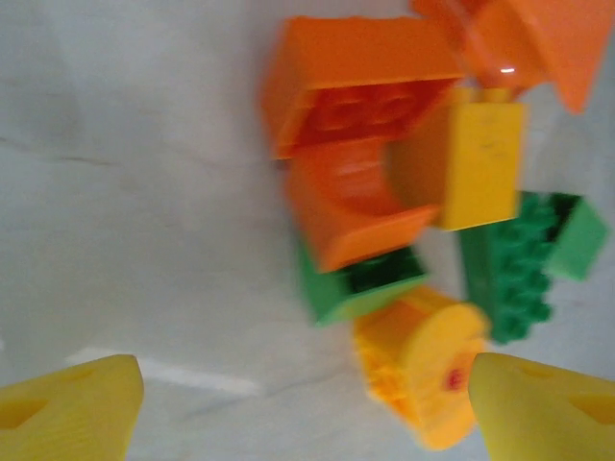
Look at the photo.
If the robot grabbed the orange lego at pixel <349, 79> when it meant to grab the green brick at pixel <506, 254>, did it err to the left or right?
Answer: left
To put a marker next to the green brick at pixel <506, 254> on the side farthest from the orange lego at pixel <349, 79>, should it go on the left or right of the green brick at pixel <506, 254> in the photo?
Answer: right
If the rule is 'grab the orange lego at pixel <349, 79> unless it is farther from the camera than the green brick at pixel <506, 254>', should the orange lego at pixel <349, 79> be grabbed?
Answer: yes
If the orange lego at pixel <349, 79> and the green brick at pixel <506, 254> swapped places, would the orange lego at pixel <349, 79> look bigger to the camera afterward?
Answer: no
